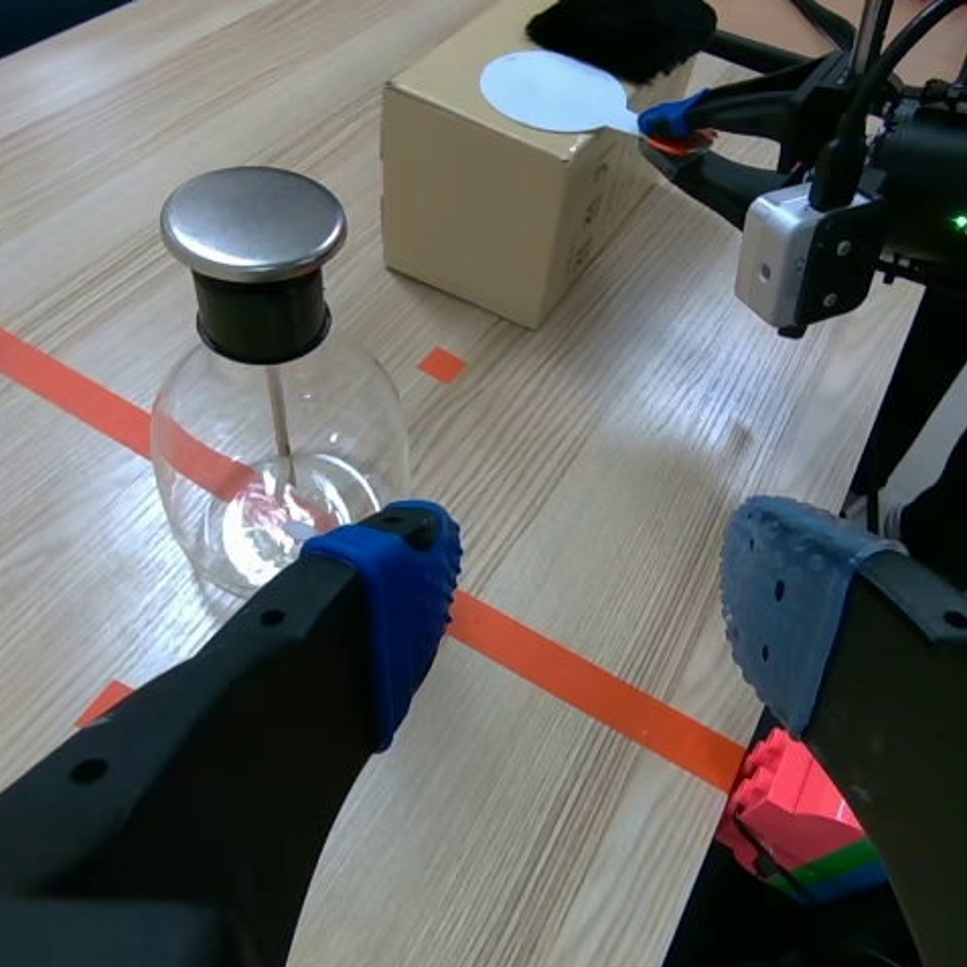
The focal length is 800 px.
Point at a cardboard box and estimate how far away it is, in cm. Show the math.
Position in the image: (501, 207)
Edges: (420, 64), (573, 278)
Size in the image = sqrt((573 - 420)^2 + (278 - 64)^2) = 263 px
True size ≈ 12.7 cm
Distance = focal length * true size / size in the image = 800 * 12.7 / 263 = 38.6 cm
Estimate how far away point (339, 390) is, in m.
0.264
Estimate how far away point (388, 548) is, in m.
0.116
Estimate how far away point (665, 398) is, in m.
0.406
